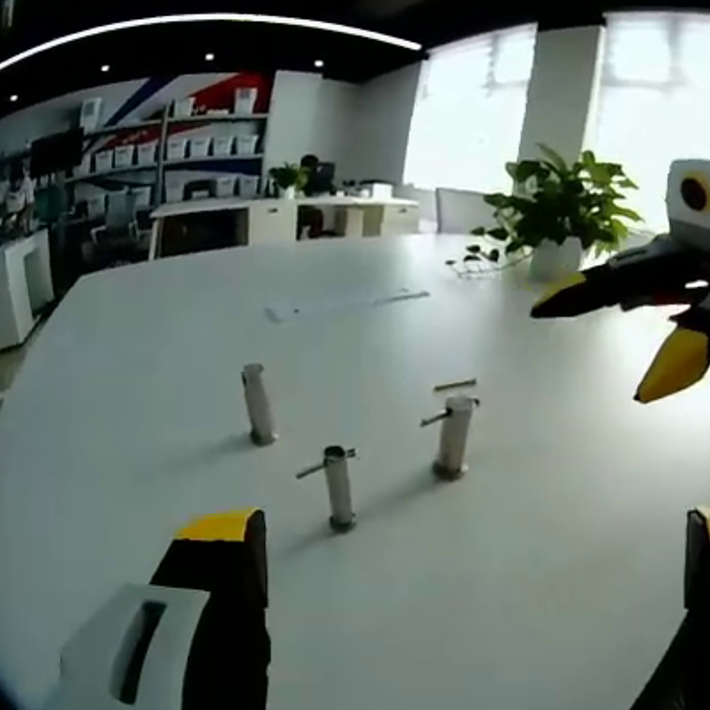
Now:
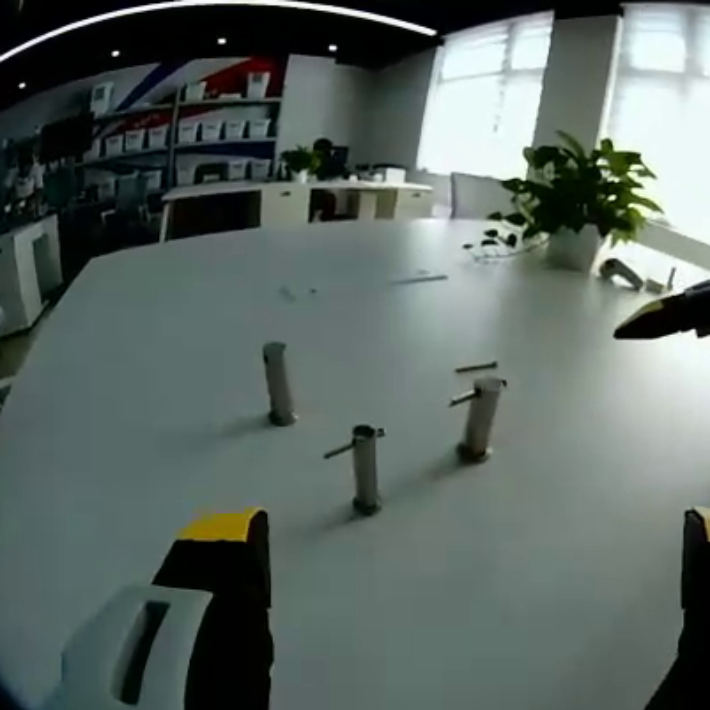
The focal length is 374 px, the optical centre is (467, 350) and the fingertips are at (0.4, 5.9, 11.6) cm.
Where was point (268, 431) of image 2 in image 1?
[248, 450]
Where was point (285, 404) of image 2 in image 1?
[265, 424]
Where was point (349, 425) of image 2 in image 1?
[322, 446]
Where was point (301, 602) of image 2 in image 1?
[281, 615]
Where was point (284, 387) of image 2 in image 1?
[263, 408]
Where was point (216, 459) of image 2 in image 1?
[199, 478]
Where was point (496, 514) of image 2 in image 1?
[474, 530]
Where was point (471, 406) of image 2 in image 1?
[444, 425]
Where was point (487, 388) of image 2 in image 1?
[459, 407]
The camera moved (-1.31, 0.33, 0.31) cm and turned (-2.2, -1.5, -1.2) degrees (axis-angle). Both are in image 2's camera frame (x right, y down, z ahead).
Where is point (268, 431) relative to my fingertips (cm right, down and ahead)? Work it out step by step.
In image 1: (248, 450)
Lens distortion: too large to triangulate
Estimated depth ≈ 26.2 cm
Right of the camera ≈ -15.9 cm
Down from the camera ≈ 6.4 cm
Offset = (right, down, depth) - fingertips = (-15.9, 6.4, 26.2) - (0.4, 5.9, 11.6) = (-16.3, 0.5, 14.6) cm
If I closed now, would that point be between the fingertips? no
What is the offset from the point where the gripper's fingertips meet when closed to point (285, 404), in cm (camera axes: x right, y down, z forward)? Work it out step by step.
In image 1: (265, 424)
Lens distortion: too large to triangulate
Estimated depth ≈ 26.8 cm
Right of the camera ≈ -14.4 cm
Down from the camera ≈ 4.3 cm
Offset = (right, down, depth) - fingertips = (-14.4, 4.3, 26.8) - (0.4, 5.9, 11.6) = (-14.8, -1.6, 15.2) cm
If I closed now, would that point be between the fingertips? no
